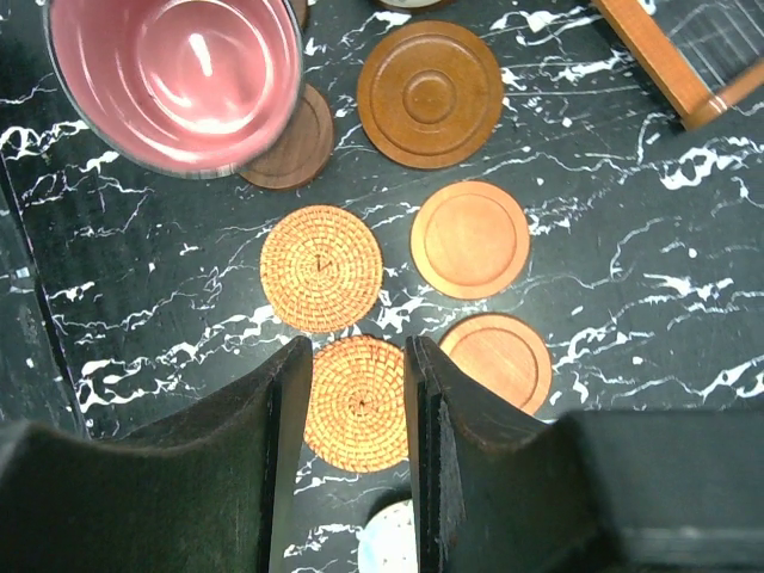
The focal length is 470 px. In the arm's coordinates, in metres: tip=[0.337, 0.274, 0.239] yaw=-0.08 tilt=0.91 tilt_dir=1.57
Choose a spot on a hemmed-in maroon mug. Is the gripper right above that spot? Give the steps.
Hemmed-in maroon mug: at (186, 84)
Going straight down, the gripper lands at: (391, 318)
Error right in the picture ≈ -0.067 m
Error up in the picture ≈ 0.093 m
Picture right, in the arm's axes = (cos(yaw), sin(yaw)) = (cos(-0.08), sin(-0.08)) = (0.997, -0.080)
Picture up, in the arm's axes = (-sin(yaw), cos(yaw)) = (0.080, 0.997)
Move = error right * picture right + error up * picture up = -0.067 * (0.997, -0.080) + 0.093 * (0.080, 0.997) = (-0.059, 0.098) m
New position = tip + move = (0.337, 0.274) + (-0.059, 0.098) = (0.278, 0.372) m
Distance to move = sqrt((-0.059)^2 + 0.098^2) = 0.114 m
Lined up (within 0.02 m)? 0.114 >= 0.02, so no
